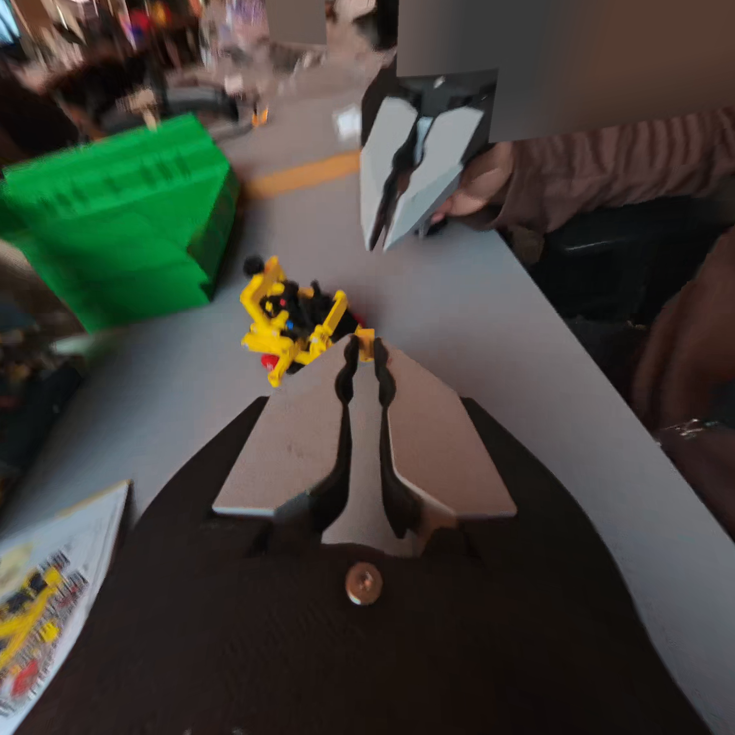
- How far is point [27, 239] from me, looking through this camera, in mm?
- The camera sees point [27, 239] at a depth of 229 millimetres.
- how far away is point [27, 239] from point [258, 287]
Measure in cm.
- Point [27, 239] lies at a distance from point [258, 287] of about 19.5 centimetres.
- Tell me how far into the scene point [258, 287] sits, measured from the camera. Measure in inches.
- The z-distance from the camera to point [258, 287] is 7.5 inches.
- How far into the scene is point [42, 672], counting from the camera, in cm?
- From where the picture was taken, point [42, 672] is about 14.0 centimetres away.
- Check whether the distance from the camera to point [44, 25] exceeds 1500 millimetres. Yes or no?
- yes
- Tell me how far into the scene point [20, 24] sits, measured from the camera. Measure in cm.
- In camera coordinates, point [20, 24] has a depth of 212.9 centimetres.
